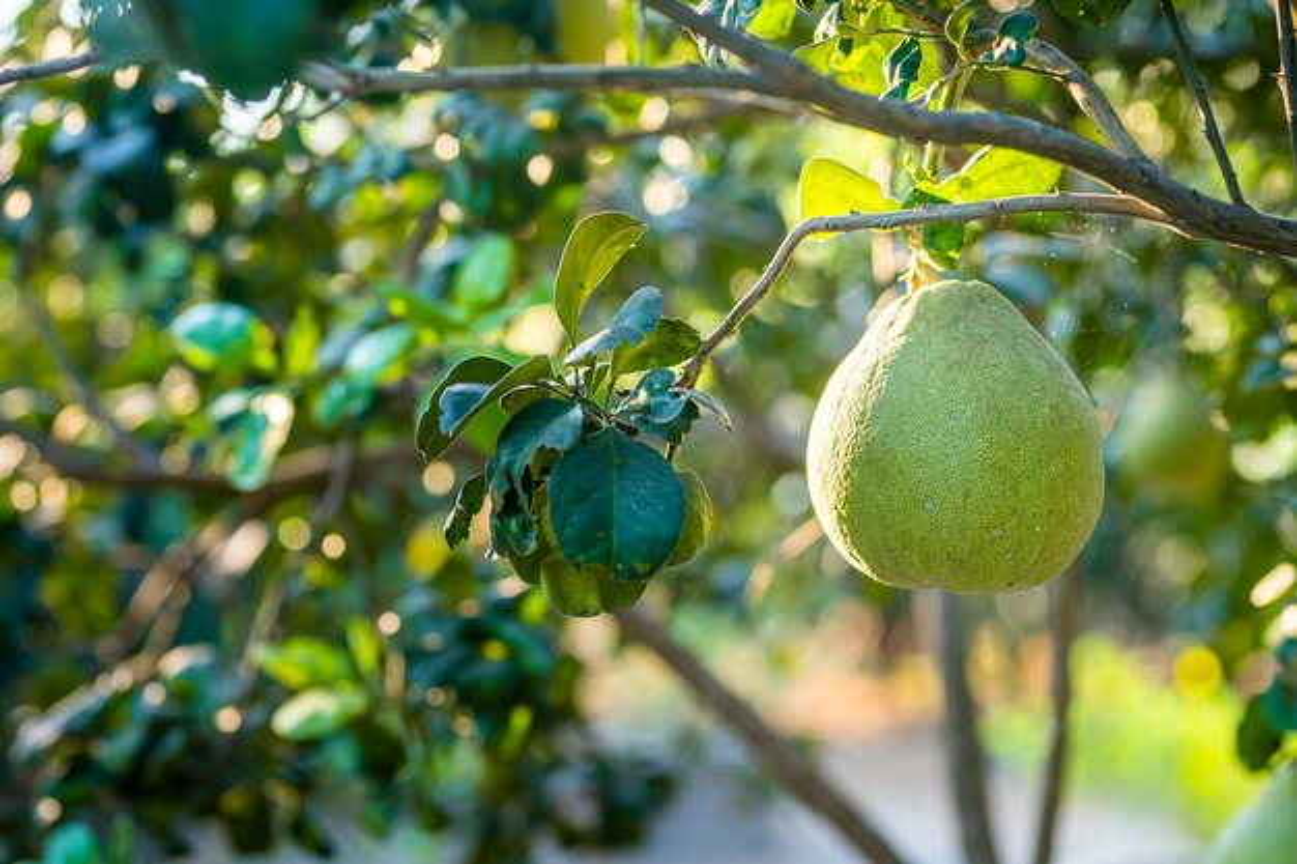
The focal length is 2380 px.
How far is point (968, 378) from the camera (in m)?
1.293
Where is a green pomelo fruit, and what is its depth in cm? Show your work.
Location: (956, 448)
Opposite edges: (906, 295), (1001, 589)
Apparent size = √((1001 − 906)² + (589 − 295)²) = 309 px
True size ≈ 16.7 cm
Depth = focal length × true size ÷ apparent size = 2380 × 16.7 ÷ 309 = 128.6 cm
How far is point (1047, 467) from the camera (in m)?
1.277
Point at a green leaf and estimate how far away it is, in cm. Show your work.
Location: (616, 506)
Opposite edges: (585, 444), (651, 574)
Apparent size = √((651 − 585)² + (574 − 444)²) = 146 px
True size ≈ 7.4 cm
Depth = focal length × true size ÷ apparent size = 2380 × 7.4 ÷ 146 = 120.6 cm
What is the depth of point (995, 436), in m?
1.271
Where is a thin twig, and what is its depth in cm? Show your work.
Location: (902, 222)
Opposite edges: (686, 363), (1163, 214)
Apparent size = √((1163 − 686)² + (363 − 214)²) = 500 px
True size ≈ 25.7 cm
Depth = focal length × true size ÷ apparent size = 2380 × 25.7 ÷ 500 = 122.3 cm
